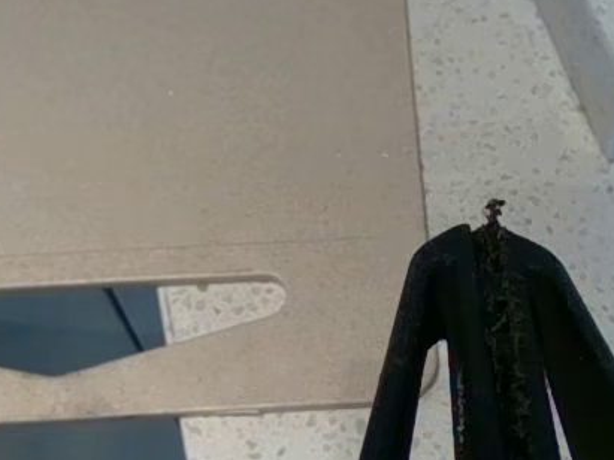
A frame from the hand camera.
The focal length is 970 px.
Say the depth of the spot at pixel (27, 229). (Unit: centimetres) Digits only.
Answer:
35.0
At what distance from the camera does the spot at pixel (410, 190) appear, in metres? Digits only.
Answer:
0.349
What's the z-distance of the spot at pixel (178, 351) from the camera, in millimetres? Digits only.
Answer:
324
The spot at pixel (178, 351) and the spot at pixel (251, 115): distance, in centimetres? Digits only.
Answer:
9.8
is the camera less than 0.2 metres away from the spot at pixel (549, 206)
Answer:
No
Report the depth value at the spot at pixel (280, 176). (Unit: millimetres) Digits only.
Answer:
355
